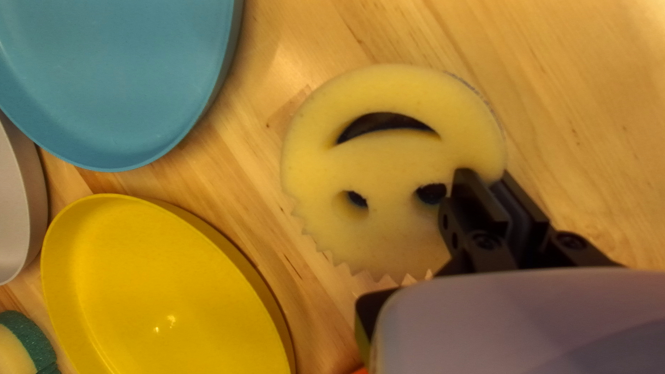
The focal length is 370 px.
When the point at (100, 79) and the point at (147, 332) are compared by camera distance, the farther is the point at (147, 332).
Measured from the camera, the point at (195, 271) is 279mm away.
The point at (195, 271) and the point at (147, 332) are 98mm apart.
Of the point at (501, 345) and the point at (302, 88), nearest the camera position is the point at (501, 345).
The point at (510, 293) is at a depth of 73mm.
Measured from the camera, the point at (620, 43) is 146mm away.
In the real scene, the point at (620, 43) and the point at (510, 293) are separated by 135mm, point to point.
